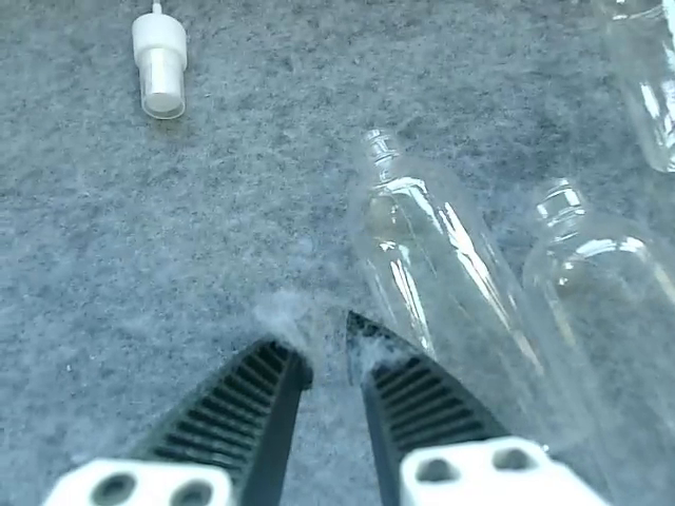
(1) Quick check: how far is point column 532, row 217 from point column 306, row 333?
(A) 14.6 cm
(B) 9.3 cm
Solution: B
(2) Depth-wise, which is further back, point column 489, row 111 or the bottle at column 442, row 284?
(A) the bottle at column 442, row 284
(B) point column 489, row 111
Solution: B
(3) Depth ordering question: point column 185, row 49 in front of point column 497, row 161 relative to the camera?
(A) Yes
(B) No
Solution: B
